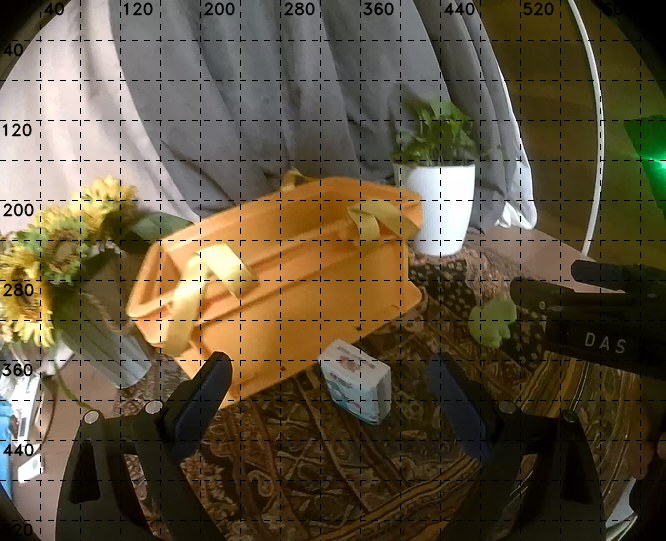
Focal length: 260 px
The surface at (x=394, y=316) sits two hundred ninety-three millimetres from the camera.
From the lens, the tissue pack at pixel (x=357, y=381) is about one hundred sixty-six millimetres away.
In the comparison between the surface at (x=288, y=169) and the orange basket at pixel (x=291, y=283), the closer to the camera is the orange basket at pixel (x=291, y=283).
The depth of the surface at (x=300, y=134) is three hundred fifty-three millimetres.
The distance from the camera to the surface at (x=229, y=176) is three hundred sixty-one millimetres.
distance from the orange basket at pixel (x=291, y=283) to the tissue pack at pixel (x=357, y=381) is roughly ninety-eight millimetres
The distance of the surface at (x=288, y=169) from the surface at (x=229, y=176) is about one hundred three millimetres.
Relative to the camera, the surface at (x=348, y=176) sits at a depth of four hundred thirty-three millimetres.
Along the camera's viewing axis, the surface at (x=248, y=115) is three hundred twenty millimetres out.
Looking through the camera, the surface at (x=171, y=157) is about three hundred fifty-two millimetres away.
